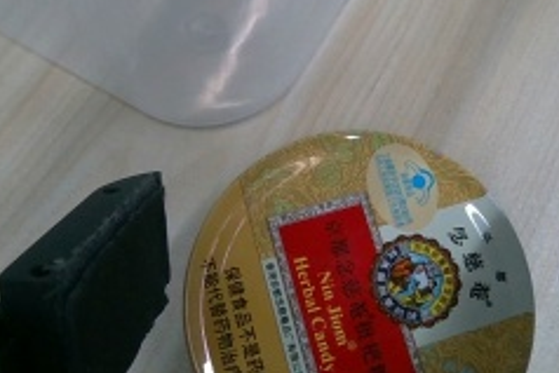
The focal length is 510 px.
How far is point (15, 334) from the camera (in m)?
0.06
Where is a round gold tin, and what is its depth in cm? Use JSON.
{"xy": [358, 310], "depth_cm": 10.0}
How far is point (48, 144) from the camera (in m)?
0.13
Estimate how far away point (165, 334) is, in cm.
11.9
